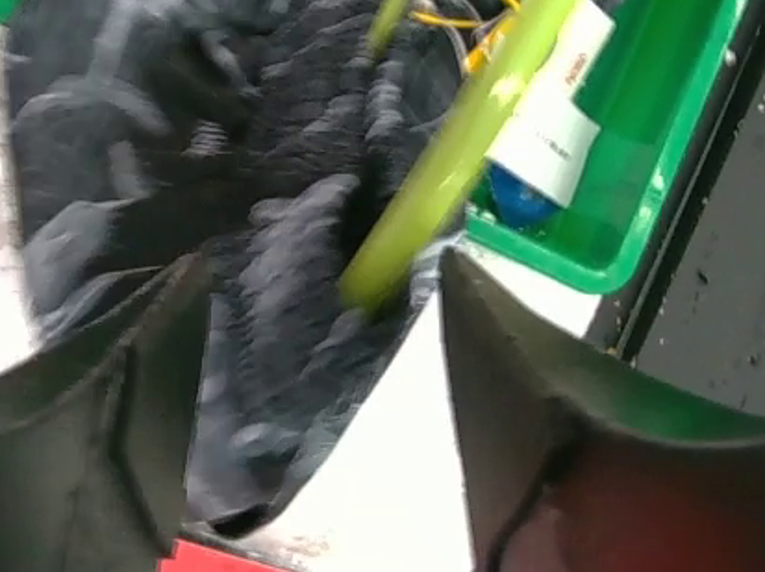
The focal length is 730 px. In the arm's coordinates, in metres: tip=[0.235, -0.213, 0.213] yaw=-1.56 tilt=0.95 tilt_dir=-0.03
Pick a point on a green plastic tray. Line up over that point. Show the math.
Green plastic tray: pixel (647, 87)
Where the gripper would land: (321, 266)
Gap right in the picture: about 0.159 m
Gap up in the picture: about 0.073 m
Picture right, in the arm's axes = (cos(yaw), sin(yaw)) = (cos(-1.56), sin(-1.56)) = (0.011, -1.000)
Picture up, in the arm's axes = (-sin(yaw), cos(yaw)) = (1.000, 0.011)
Move = gap right * picture right + gap up * picture up = 0.159 * (0.011, -1.000) + 0.073 * (1.000, 0.011) = (0.075, -0.158) m
Target = tip + move = (0.235, -0.213) + (0.075, -0.158) = (0.310, -0.371) m
Distance to move = sqrt(0.075^2 + (-0.158)^2) = 0.175 m
Lined up to begin with (within 0.02 m)? 0.175 >= 0.02, so no
